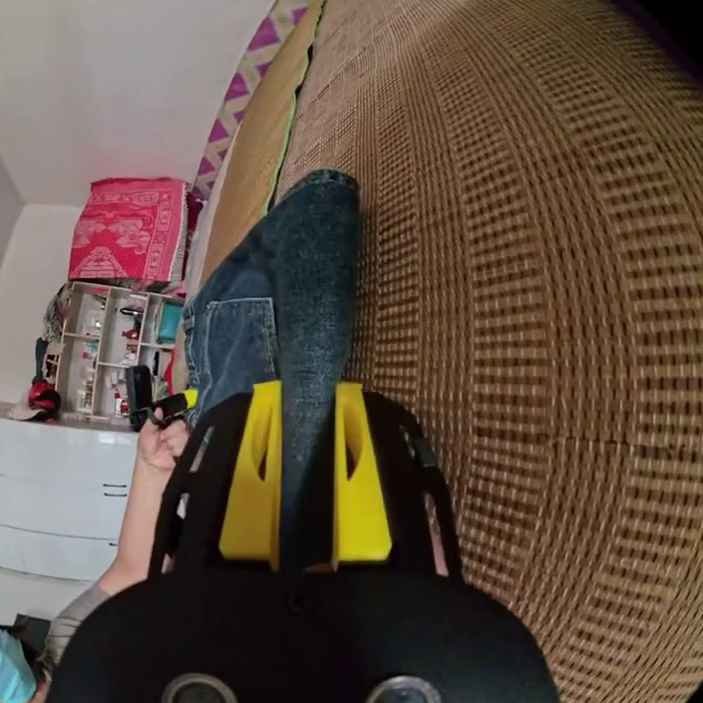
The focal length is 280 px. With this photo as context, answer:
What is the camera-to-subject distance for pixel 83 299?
2.313 meters

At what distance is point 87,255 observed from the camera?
2.050 m

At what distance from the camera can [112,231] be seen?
7.011 ft

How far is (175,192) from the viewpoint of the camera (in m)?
2.368

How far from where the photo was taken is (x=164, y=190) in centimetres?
231.7

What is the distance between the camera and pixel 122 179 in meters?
2.125

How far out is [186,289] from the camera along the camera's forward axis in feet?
8.471

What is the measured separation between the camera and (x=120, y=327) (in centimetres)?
255.0

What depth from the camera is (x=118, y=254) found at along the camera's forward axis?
2187mm
